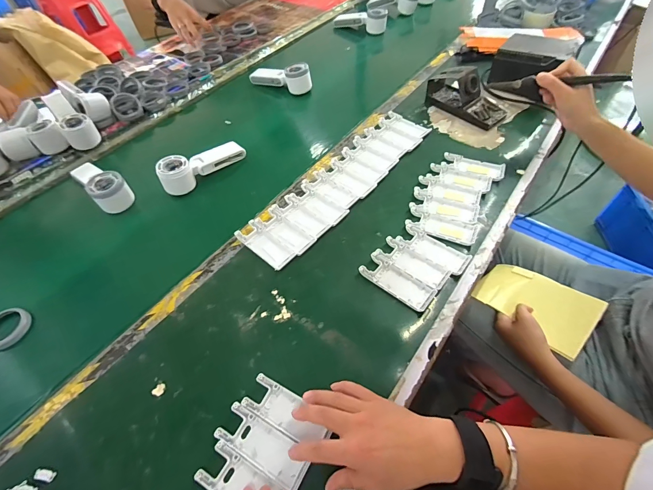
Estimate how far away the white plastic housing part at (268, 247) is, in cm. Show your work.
Endpoints: (248, 222), (289, 262)
True size ≈ 8.8 cm
Apparent size = √((289 - 248)² + (262 - 222)²) = 57 px
Focal length ≈ 320 px
Depth = focal length · true size / apparent size = 320 · 8.8 / 57 = 49.4 cm
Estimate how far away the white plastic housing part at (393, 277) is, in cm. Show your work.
Endpoints: (361, 265), (425, 311)
True size ≈ 10.9 cm
Apparent size = √((425 - 361)² + (311 - 265)²) = 79 px
Depth = focal length · true size / apparent size = 320 · 10.9 / 79 = 44.2 cm
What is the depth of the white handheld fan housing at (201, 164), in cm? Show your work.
Endpoints: (159, 181), (246, 151)
True size ≈ 17.5 cm
Apparent size = √((246 - 159)² + (181 - 151)²) = 92 px
Depth = focal length · true size / apparent size = 320 · 17.5 / 92 = 60.9 cm
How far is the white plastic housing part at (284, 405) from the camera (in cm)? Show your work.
Endpoints: (240, 402), (326, 434)
True size ≈ 10.3 cm
Apparent size = √((326 - 240)² + (434 - 402)²) = 92 px
Depth = focal length · true size / apparent size = 320 · 10.3 / 92 = 35.8 cm
